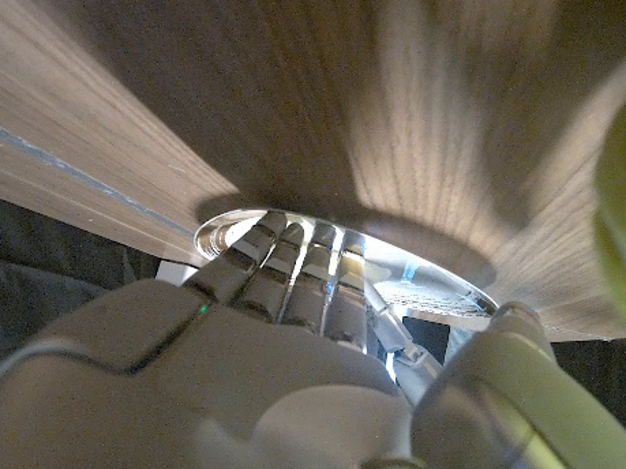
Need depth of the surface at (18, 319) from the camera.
Roughly 41.0cm.
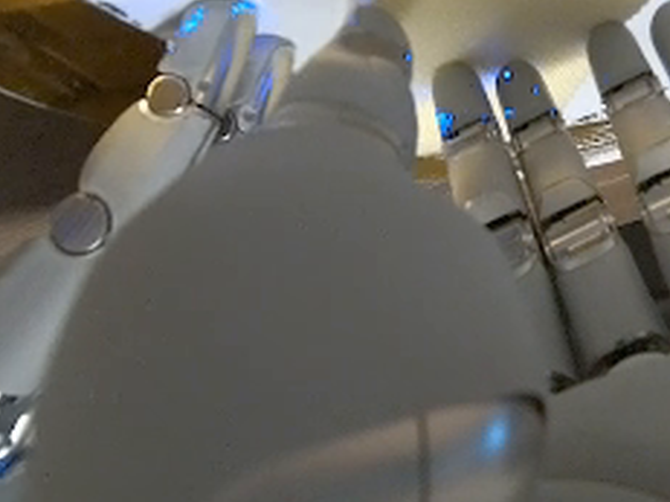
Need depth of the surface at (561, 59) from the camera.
Roughly 14.5cm.
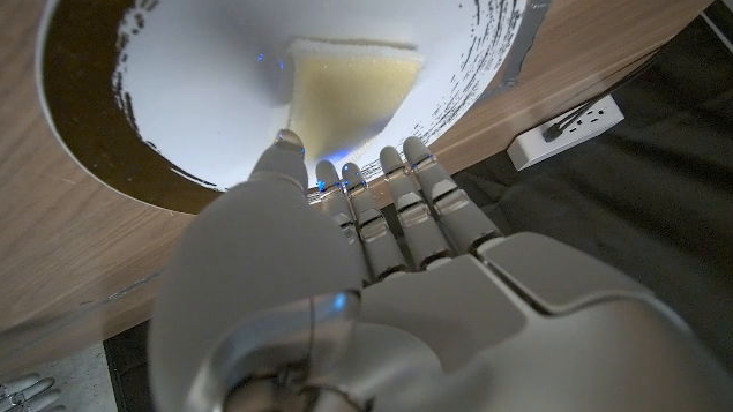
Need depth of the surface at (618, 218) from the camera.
Roughly 44.9cm.
